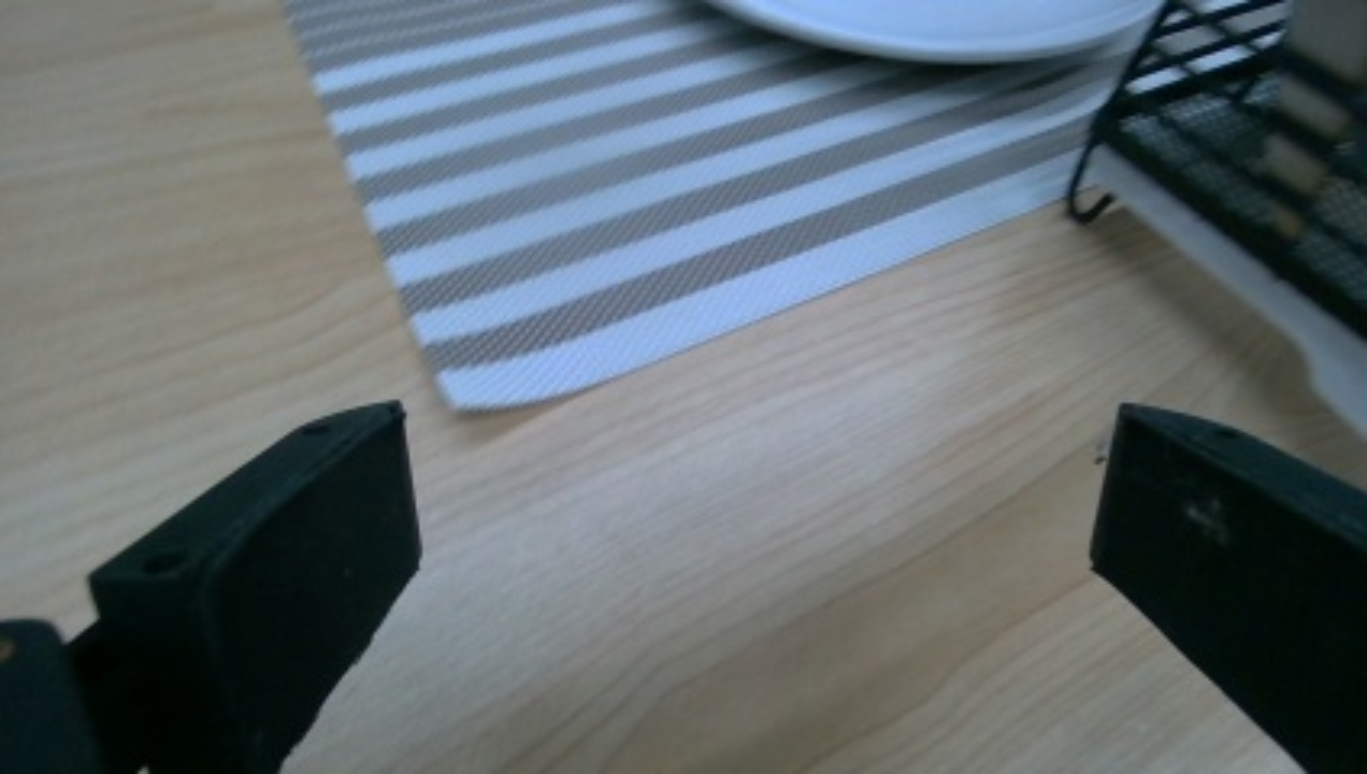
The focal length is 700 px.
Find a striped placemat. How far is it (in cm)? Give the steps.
Position in the image: (643, 169)
Edges: (365, 204), (1039, 204)
Size in pixels = 1039 - 365 = 674 px
Real size ≈ 18.9 cm
Distance = focal length · real size / size in pixels = 700 · 18.9 / 674 = 19.6 cm
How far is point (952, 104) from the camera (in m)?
0.226
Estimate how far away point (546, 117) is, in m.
0.213
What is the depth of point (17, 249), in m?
0.174
